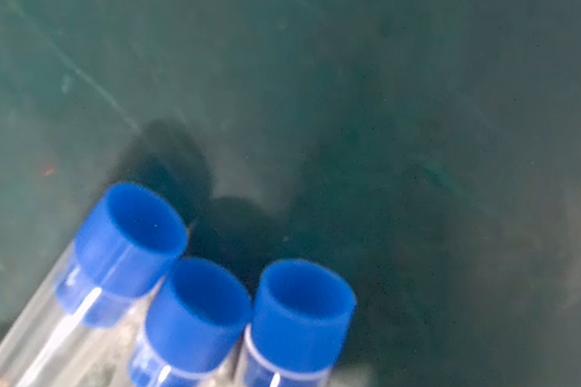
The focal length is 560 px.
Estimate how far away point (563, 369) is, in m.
0.10
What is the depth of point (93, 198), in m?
0.10
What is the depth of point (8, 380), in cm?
11.1
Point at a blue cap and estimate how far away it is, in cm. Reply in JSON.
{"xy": [307, 299], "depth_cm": 8.9}
